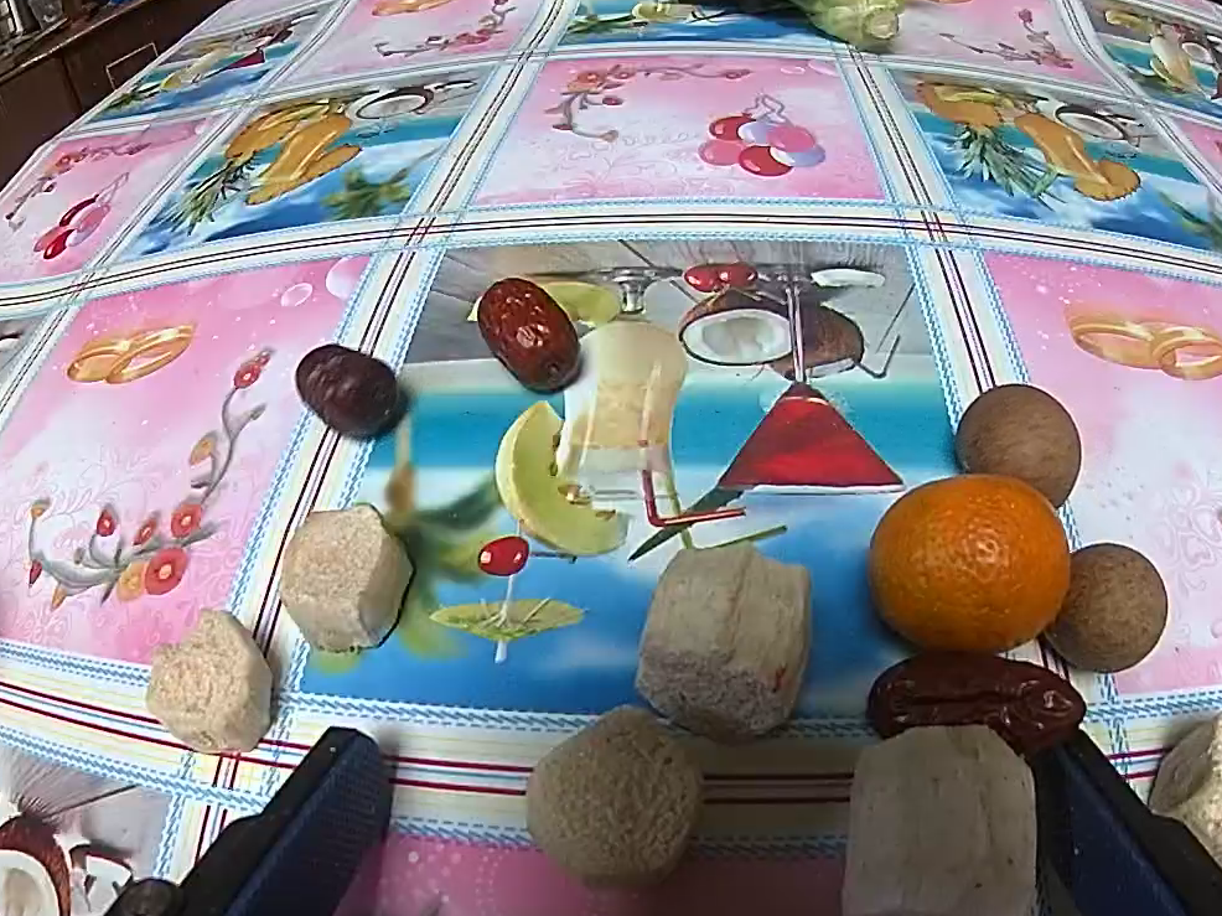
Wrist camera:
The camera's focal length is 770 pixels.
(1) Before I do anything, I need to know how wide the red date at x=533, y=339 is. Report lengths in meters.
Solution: roughly 0.017 meters
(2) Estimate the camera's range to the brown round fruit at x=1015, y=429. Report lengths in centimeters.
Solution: It's 12.8 centimeters away.
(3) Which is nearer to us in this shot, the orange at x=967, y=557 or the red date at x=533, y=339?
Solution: The orange is nearer the lens.
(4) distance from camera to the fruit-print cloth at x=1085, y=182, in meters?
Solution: I'd estimate 0.225 meters.
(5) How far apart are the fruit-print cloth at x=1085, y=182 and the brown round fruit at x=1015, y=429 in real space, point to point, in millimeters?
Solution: 159 millimeters or so.
